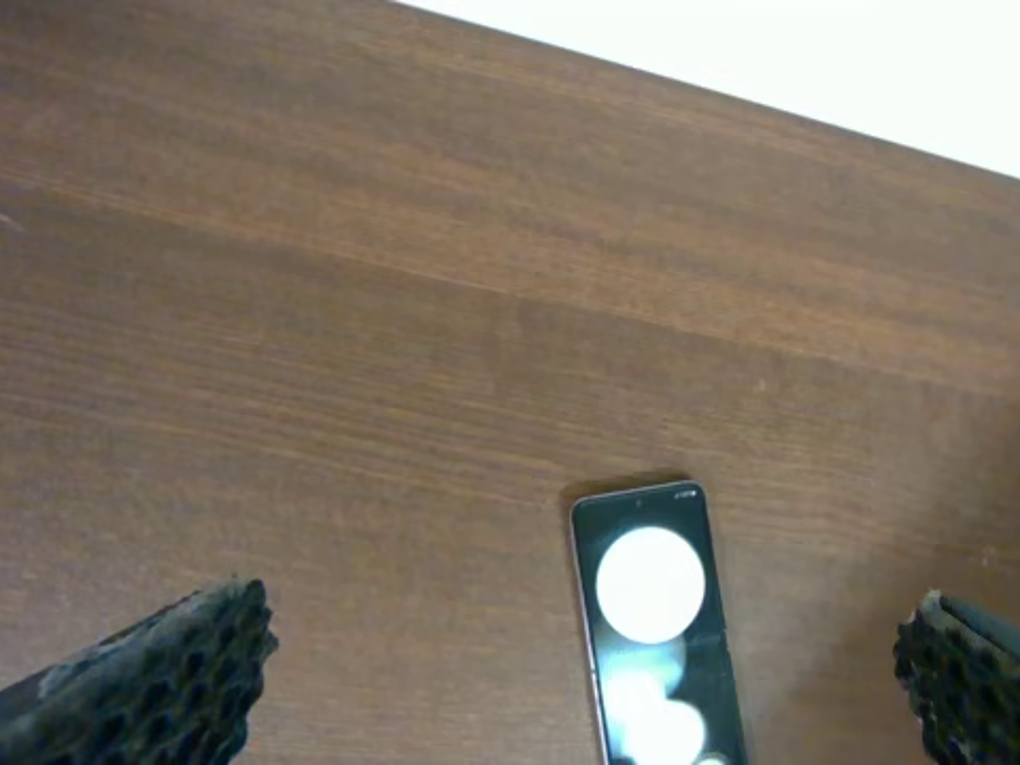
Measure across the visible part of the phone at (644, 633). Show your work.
True span: about 7.1 cm
Edge pixels: (587, 642), (723, 621)
Span in the image = sqrt((723 - 587)^2 + (642 - 621)^2) = 138 px
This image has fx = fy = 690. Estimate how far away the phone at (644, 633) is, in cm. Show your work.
Depth = focal length * true span / span in the image = 690 * 7.1 / 138 = 35.5 cm
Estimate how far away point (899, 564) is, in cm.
38.8
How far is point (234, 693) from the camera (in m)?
0.09
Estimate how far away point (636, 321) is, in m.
0.38
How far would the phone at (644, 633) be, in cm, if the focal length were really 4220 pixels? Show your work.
Depth = focal length * true span / span in the image = 4220 * 7.1 / 138 = 217.1 cm
